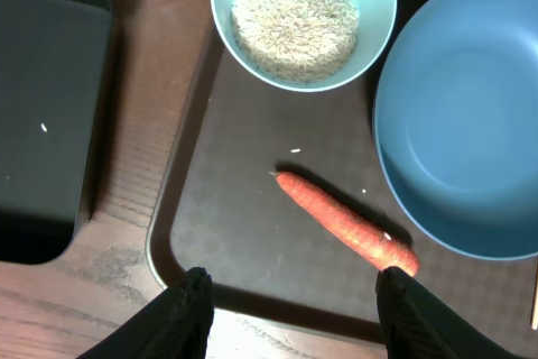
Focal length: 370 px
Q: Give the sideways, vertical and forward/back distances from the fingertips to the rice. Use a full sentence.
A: The displacement from the fingertips to the rice in the end-effector frame is 0.002 m right, 0.048 m up and 0.208 m forward.
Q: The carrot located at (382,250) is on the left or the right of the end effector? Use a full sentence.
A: To line up with the carrot, the gripper must shift right.
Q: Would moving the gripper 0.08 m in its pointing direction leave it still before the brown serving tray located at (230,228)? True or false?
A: true
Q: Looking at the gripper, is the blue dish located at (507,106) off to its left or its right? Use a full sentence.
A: The blue dish located at (507,106) lies to the gripper's right.
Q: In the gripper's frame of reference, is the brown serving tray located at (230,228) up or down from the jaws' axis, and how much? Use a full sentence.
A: For the arm to point straight at the brown serving tray located at (230,228), its up/down shift in the tool frame is 0.100 m down.
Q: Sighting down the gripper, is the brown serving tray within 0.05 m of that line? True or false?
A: false
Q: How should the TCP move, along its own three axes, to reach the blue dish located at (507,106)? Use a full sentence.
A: The fingertips will meet the blue dish located at (507,106) after a gripper-frame move of 0.178 m right, 0.021 m down and 0.217 m forward.
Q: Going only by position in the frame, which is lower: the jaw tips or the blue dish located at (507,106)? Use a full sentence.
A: In the frame, the jaw tips appear lower than the blue dish located at (507,106).
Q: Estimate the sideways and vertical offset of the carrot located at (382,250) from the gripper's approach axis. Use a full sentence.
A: To center the carrot located at (382,250) on the tool axis, the gripper moves 0.067 m right and 0.108 m down.
